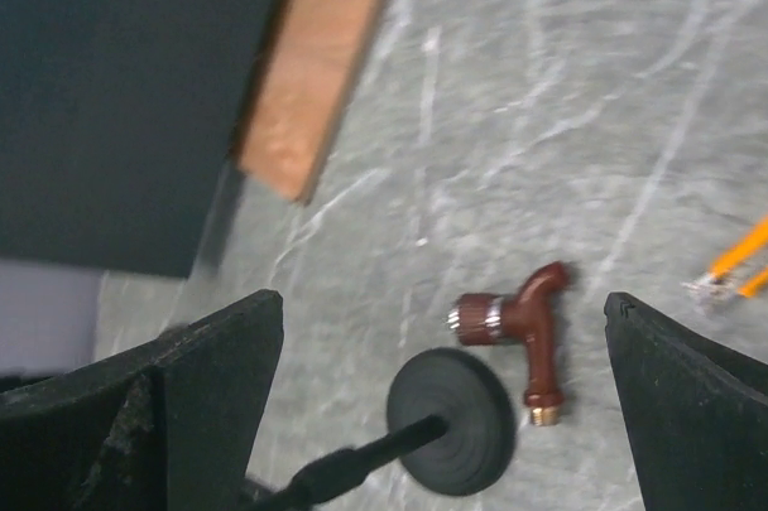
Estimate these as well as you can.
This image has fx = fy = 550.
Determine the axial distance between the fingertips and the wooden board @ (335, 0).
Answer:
It's 390 millimeters.
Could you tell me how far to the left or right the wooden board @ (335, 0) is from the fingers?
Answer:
About 109 millimeters left.
